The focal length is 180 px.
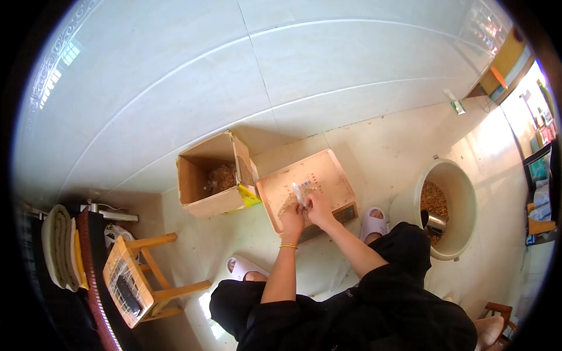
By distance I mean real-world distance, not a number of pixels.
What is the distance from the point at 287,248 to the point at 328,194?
30.1 centimetres

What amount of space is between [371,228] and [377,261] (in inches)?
14.06

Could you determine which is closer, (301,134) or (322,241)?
(322,241)

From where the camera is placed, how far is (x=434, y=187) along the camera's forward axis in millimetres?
580

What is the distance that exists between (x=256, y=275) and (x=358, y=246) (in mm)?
452

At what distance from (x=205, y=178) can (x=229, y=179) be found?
111 mm

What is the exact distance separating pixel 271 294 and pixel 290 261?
0.105 meters

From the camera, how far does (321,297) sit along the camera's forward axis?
2.109 feet

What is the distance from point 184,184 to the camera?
0.591 m

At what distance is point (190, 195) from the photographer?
610mm

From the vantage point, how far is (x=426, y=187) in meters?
0.588

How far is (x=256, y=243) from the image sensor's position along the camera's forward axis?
2.527 ft

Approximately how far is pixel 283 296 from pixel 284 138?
2.209 feet

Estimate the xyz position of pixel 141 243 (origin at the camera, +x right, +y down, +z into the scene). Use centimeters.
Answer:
(-64.4, 28.2, 57.6)

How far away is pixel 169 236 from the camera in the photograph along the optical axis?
2.475 feet

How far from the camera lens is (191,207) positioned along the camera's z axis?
530 mm

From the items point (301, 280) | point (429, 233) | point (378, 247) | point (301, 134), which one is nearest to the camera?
point (378, 247)

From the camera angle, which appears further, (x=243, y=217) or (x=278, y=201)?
(x=243, y=217)

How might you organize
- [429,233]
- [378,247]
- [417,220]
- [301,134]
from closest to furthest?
[378,247] → [417,220] → [429,233] → [301,134]

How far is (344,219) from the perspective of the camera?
0.780 metres

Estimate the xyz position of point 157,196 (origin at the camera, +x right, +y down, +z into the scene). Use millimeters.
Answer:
(-765, 98, 866)

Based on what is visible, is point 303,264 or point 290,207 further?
point 303,264

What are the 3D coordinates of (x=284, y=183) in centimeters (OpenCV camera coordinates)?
(-1.0, 1.3, 69.8)
